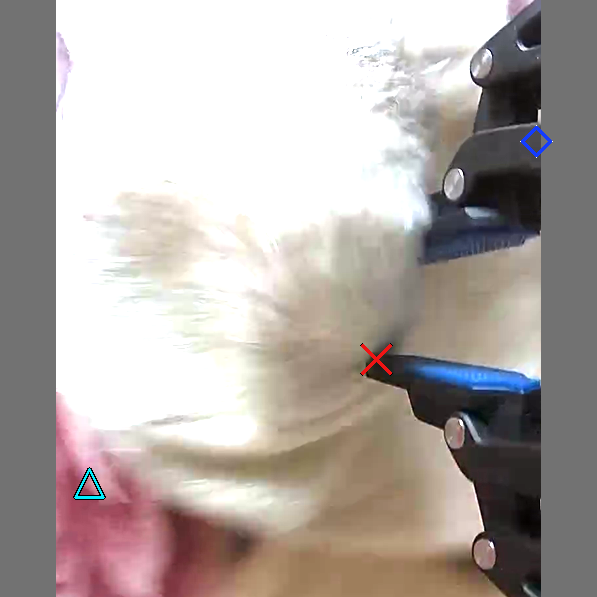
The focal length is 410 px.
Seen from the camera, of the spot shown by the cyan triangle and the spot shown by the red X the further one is the spot shown by the cyan triangle.
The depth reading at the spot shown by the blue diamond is 0.05 m.
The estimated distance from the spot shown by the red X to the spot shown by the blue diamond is 0.07 m.
